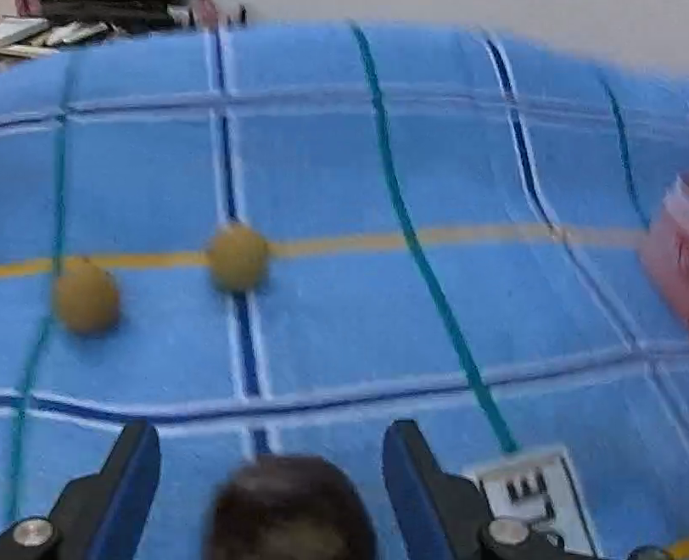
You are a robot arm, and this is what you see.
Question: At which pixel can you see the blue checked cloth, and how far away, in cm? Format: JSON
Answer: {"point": [538, 315], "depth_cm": 20.7}

